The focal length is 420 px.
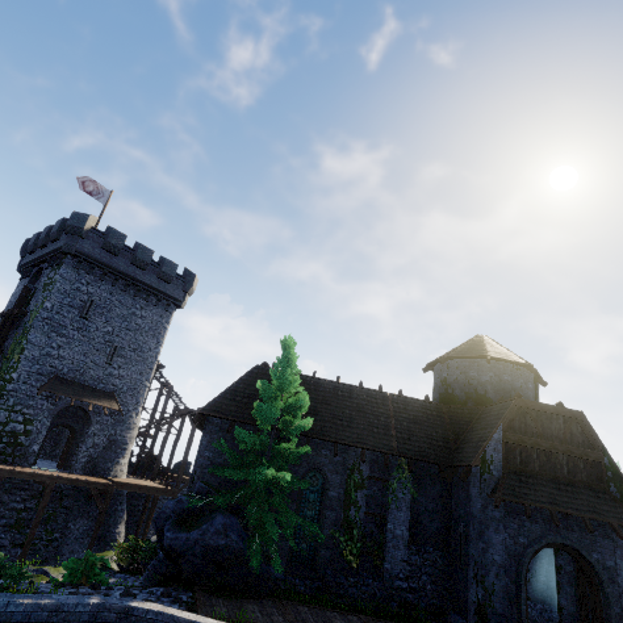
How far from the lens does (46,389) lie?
2780 cm

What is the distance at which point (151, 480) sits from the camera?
3709 cm

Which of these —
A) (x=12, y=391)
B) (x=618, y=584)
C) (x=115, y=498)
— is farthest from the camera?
(x=115, y=498)

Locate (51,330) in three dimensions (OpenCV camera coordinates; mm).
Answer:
(-18091, 1264, 28814)

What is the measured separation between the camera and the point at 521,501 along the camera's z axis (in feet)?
57.6

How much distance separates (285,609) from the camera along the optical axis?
15.2 m

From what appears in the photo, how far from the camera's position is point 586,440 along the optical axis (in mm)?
19575

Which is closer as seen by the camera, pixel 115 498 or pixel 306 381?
pixel 306 381

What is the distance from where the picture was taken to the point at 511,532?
17.9 metres

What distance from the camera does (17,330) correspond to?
97.0ft

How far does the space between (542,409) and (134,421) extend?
27.8 metres

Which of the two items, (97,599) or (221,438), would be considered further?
(221,438)

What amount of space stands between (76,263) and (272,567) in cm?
2469

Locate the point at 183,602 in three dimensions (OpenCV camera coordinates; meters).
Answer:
(-3.98, 8.88, 13.74)

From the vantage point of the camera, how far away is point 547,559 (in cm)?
2583

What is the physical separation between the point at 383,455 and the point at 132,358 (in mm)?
21653

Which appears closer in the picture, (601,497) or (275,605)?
(275,605)

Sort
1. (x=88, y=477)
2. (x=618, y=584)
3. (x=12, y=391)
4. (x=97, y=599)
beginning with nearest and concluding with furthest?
(x=97, y=599)
(x=618, y=584)
(x=12, y=391)
(x=88, y=477)

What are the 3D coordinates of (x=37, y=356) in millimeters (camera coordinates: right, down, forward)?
(-18506, 2989, 28059)

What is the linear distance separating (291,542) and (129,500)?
23815 millimetres

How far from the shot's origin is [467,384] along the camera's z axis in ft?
78.4

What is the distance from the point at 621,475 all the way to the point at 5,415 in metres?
33.2

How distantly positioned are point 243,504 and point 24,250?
32122mm
